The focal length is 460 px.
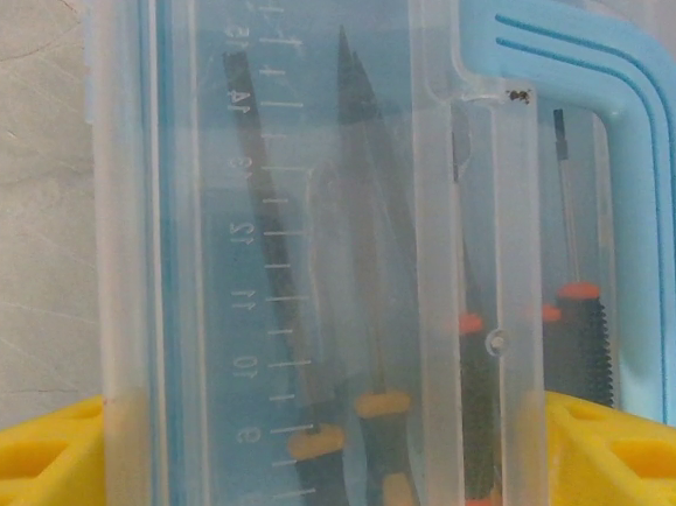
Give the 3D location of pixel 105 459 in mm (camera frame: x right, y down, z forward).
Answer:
(-38, 34, 74)

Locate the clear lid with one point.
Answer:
(292,140)

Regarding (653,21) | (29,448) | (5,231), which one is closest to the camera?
(29,448)

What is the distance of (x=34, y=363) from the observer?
16.2 centimetres

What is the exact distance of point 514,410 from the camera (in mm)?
86

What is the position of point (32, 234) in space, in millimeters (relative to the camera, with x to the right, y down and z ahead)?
(-110, -7, 162)

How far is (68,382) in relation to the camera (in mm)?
166

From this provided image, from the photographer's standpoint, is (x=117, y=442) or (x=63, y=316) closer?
(x=117, y=442)

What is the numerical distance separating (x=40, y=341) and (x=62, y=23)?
0.12 meters

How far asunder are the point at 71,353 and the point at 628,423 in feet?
0.56

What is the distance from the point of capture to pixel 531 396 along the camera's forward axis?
8.6 cm

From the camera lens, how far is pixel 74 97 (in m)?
0.17

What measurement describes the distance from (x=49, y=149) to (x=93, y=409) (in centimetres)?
12.2

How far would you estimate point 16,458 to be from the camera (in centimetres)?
7.0

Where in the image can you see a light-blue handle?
(652,198)

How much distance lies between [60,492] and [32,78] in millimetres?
156

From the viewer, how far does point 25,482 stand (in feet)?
0.20

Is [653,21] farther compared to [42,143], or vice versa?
[653,21]

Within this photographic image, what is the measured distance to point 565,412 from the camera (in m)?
0.08
